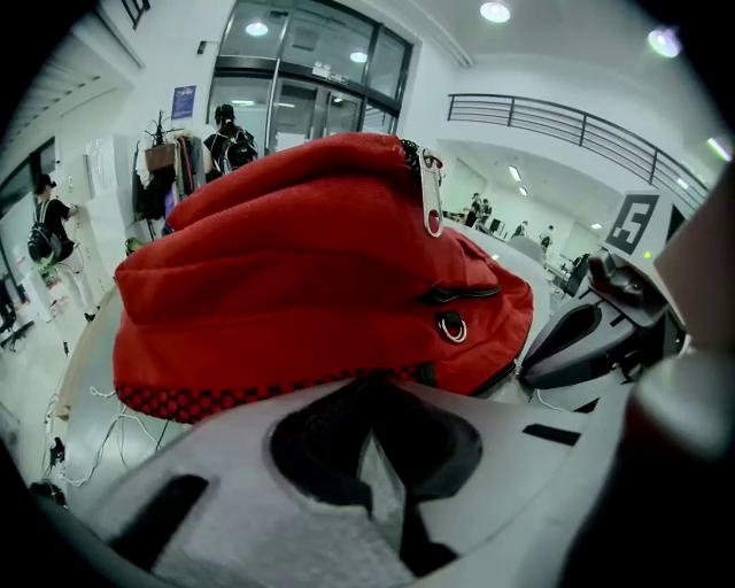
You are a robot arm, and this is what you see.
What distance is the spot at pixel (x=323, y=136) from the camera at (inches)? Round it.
93
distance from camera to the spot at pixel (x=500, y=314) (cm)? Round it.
17
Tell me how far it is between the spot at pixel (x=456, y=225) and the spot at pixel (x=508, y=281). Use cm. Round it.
74
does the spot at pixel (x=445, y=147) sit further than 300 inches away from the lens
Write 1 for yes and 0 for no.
0
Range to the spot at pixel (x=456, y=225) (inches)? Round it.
33
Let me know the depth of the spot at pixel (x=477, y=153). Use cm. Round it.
329
